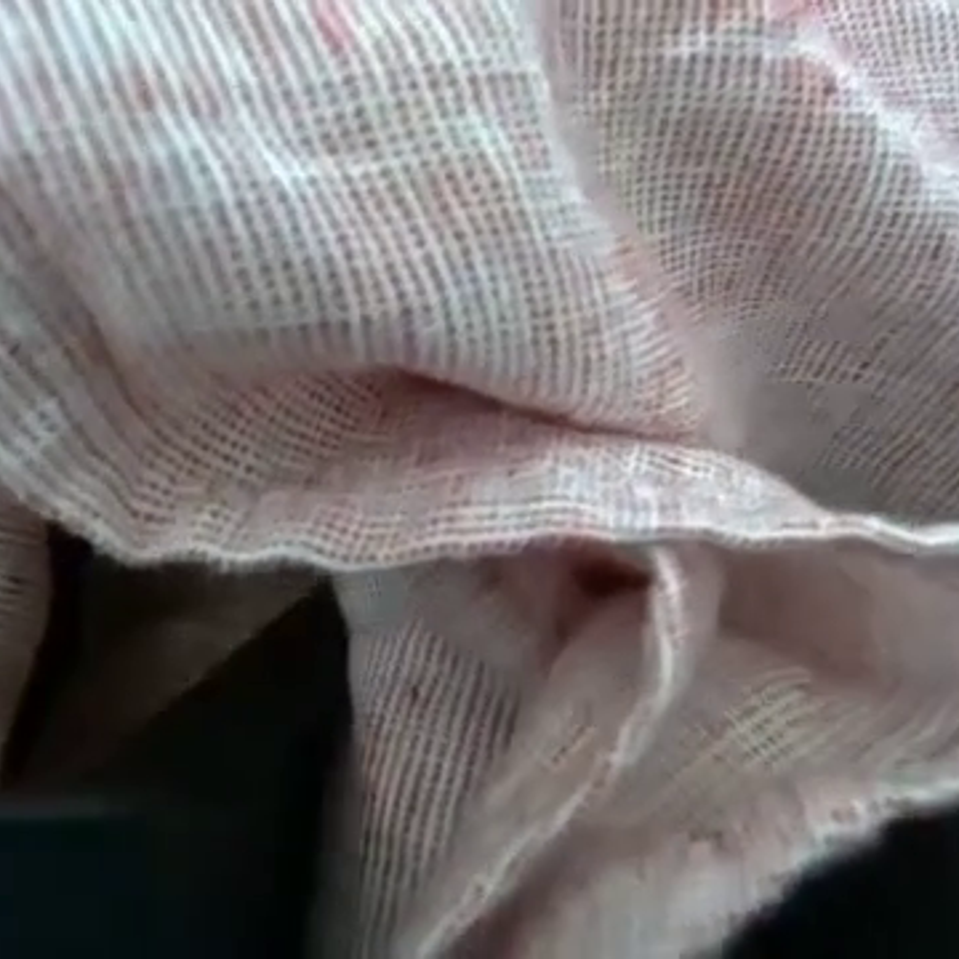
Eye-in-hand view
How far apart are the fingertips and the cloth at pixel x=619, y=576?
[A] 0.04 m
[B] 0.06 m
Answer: A
